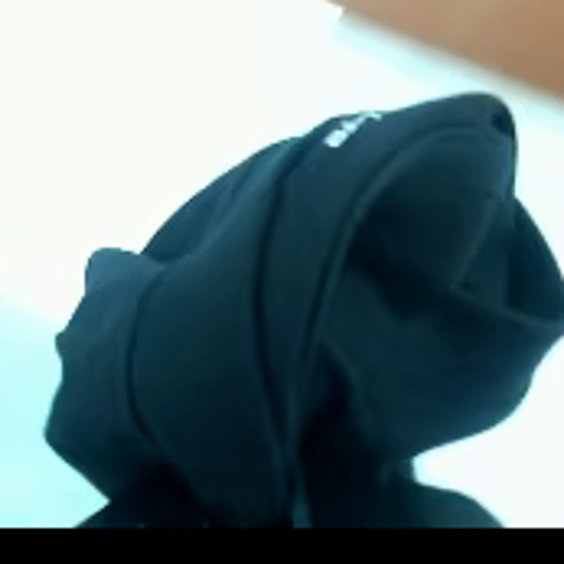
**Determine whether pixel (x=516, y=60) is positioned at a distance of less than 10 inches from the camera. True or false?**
false

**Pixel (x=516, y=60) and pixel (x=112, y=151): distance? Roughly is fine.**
14 inches

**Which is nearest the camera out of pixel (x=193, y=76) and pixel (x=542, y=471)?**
pixel (x=542, y=471)

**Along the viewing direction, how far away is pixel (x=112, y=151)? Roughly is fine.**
26 inches

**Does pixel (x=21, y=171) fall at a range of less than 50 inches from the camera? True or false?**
true

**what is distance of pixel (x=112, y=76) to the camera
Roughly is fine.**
27 inches

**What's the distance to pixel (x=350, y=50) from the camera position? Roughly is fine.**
26 inches

